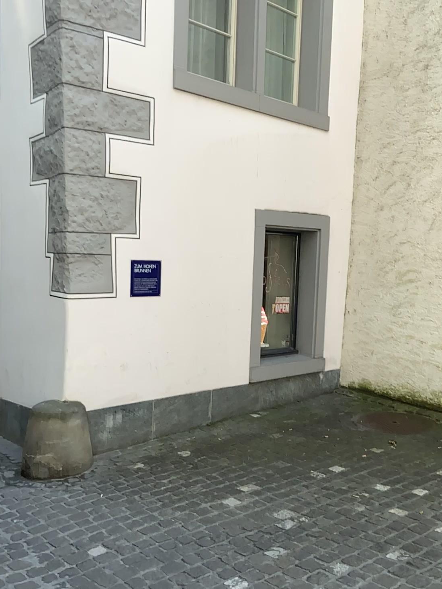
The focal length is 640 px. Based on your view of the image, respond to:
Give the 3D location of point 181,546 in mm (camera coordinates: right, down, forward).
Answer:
(-194, 1249, 3180)

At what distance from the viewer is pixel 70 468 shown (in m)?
4.32

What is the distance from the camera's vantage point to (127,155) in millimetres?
4809

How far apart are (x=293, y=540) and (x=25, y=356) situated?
2.73m

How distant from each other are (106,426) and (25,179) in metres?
1.98

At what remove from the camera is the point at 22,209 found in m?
4.99

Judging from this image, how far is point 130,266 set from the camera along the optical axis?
4.86m

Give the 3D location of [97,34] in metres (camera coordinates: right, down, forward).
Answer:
(-0.86, -1.81, 4.57)

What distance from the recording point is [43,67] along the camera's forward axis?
4.47m

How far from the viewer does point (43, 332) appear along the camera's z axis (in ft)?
16.2

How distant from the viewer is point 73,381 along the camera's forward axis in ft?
15.0

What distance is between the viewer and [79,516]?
363 cm

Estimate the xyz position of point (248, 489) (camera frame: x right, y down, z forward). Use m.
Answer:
(0.17, 1.19, 3.92)

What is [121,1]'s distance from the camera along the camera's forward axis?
4.69 metres
